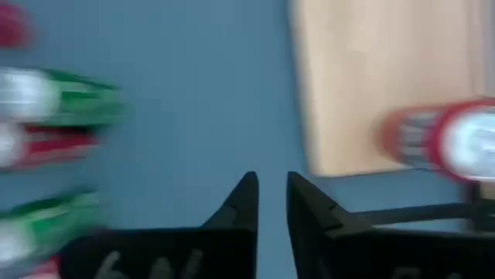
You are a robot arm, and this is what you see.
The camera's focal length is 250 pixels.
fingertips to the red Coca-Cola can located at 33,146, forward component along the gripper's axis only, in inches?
Measured along the approach axis, the fingertips are short of the red Coca-Cola can located at 33,146 by 6.5 inches.

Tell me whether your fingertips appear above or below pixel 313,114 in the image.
In the image, the fingertips are below pixel 313,114.

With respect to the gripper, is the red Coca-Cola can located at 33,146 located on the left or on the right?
The red Coca-Cola can located at 33,146 lies to the gripper's left.

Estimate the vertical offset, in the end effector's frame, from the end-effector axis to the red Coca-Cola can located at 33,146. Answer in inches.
The TCP, moving up or down in the tool frame to center on the red Coca-Cola can located at 33,146, needs to go 1.9 inches down.

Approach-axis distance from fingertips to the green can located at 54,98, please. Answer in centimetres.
Along the tool axis, the green can located at 54,98 sits beyond the tool tip by 16.1 centimetres.

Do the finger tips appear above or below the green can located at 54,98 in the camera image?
The finger tips appear below the green can located at 54,98 in the camera image.

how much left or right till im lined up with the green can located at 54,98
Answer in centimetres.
Measured left/right from the fingertips, the green can located at 54,98 sits 21.5 centimetres left.

